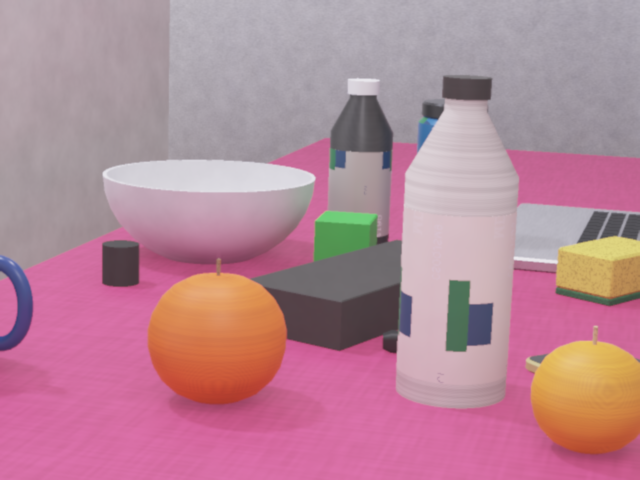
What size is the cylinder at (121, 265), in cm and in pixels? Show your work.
Actual size: about 3.8 cm
Endpoints: (121, 240), (121, 286)
Size in the image = 286 - 240 = 46 px
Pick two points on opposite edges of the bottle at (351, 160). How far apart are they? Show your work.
Actual size: about 5.9 cm
Endpoints: (329, 160), (391, 162)
Size in the image = sqrt((391 - 329)^2 + (162 - 160)^2) = 62 px
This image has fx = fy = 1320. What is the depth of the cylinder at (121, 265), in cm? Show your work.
Depth = focal length * actual size / size in the image = 1320 * 3.8 / 46 = 109.0 cm
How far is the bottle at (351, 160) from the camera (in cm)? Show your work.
Depth = focal length * actual size / size in the image = 1320 * 5.9 / 62 = 125.6 cm
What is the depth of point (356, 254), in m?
1.072
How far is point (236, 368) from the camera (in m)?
0.767
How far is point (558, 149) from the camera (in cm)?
374.5
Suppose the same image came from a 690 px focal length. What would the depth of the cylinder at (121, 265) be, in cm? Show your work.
Depth = focal length * actual size / size in the image = 690 * 3.8 / 46 = 57.0 cm
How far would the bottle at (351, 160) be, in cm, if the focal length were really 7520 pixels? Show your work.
Depth = focal length * actual size / size in the image = 7520 * 5.9 / 62 = 715.6 cm
